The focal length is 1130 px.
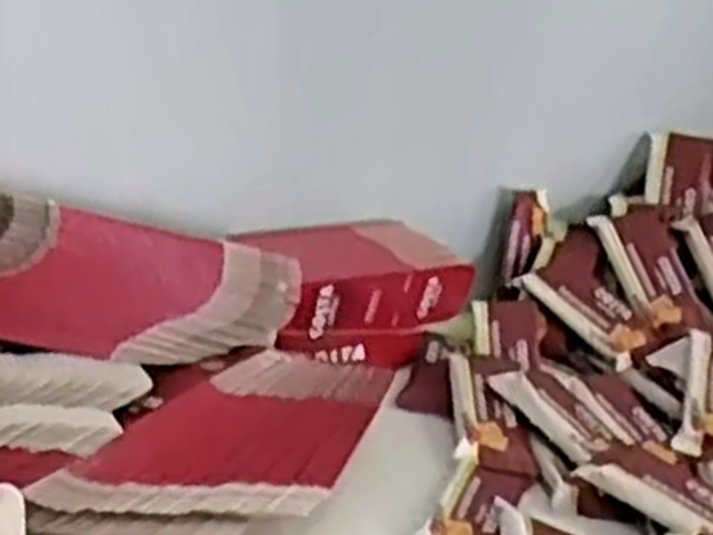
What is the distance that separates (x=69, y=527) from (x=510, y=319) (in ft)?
1.404

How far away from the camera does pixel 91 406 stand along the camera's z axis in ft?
2.022

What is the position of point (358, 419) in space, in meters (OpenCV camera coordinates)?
(0.001, 0.098, 0.726)

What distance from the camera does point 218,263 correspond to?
0.694 metres

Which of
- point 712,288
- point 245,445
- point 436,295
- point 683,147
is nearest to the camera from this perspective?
point 245,445

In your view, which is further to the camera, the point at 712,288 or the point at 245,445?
the point at 712,288

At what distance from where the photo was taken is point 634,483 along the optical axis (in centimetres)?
71.1

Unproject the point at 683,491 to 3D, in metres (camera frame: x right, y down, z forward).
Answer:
(0.199, 0.138, 0.714)

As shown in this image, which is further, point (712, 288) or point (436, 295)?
point (712, 288)

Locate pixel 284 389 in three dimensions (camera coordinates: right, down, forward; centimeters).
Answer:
(-4.6, 7.7, 70.8)

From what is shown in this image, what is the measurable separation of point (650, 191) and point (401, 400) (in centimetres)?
35.8

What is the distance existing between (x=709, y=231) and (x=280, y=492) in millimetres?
527

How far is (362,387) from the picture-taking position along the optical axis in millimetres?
744

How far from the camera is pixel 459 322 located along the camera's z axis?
3.033 ft

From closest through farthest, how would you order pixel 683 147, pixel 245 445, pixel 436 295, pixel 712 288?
pixel 245 445, pixel 436 295, pixel 712 288, pixel 683 147

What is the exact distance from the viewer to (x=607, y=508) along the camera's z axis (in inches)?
28.36

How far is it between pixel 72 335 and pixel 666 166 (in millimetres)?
617

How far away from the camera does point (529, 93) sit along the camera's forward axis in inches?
39.47

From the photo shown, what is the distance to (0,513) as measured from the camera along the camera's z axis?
0.557 meters

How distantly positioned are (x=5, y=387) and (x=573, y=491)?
36.0cm

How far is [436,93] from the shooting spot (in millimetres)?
956

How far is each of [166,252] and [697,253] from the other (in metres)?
0.502

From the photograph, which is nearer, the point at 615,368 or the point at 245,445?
the point at 245,445
